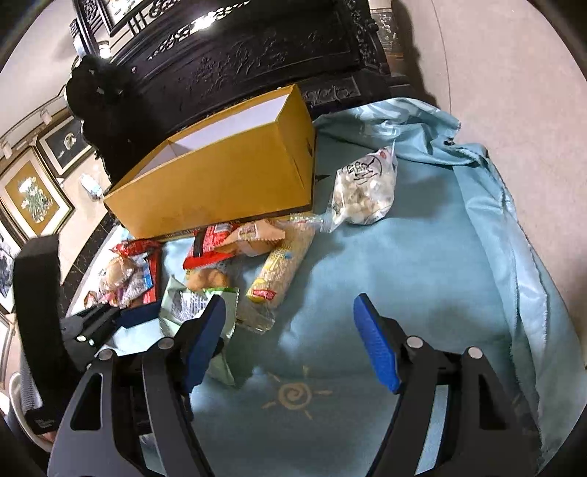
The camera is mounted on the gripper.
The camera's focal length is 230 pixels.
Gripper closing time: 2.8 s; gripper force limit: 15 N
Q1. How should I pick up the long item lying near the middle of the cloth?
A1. Grip it gently around its middle so the contents don't get crushed.

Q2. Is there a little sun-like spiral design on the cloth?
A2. Yes, there is.

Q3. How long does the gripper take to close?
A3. 2.8 s

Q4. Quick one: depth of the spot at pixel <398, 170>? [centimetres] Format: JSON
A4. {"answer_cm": 26.9}

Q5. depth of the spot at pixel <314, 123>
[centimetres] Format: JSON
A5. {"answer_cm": 41.3}

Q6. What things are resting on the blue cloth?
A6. A cardboard box and several packaged snacks

